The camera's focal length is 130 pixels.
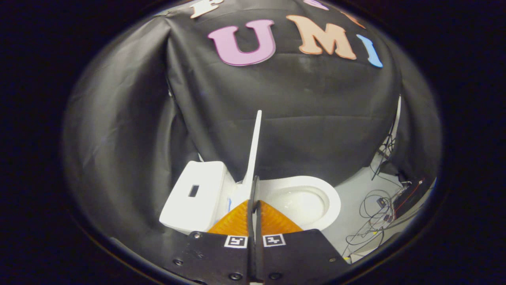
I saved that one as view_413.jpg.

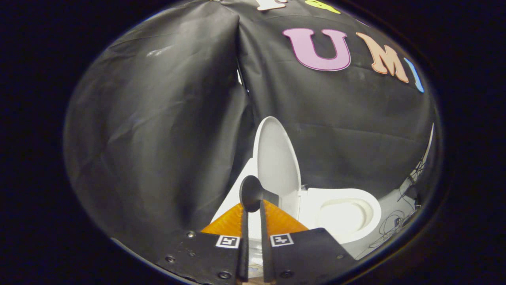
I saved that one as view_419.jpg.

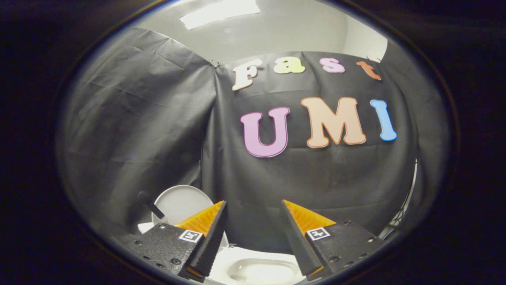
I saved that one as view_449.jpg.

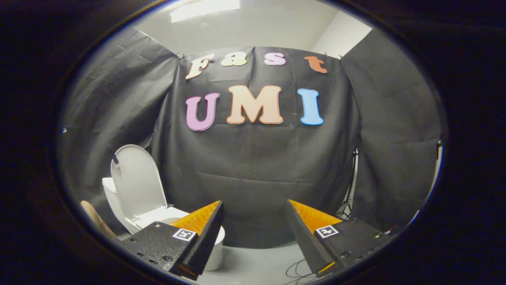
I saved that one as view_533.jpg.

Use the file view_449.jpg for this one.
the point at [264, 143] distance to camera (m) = 0.727
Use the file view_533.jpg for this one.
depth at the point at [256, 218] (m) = 0.701
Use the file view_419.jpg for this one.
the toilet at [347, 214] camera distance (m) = 0.367
